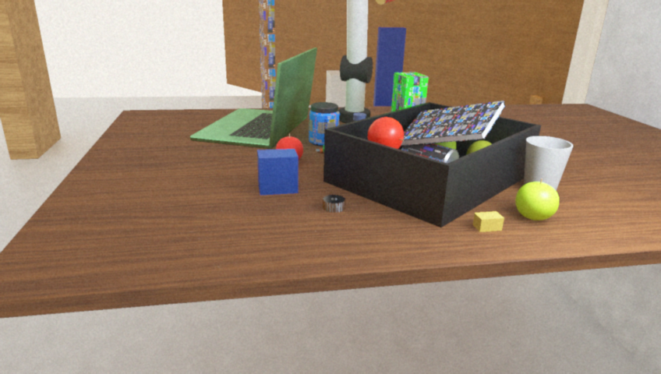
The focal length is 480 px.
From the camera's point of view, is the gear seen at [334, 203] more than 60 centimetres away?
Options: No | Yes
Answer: Yes
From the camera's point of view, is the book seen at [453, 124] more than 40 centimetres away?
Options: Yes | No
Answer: Yes
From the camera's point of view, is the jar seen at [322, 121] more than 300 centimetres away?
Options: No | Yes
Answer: No
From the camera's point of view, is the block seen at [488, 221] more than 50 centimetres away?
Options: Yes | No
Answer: Yes
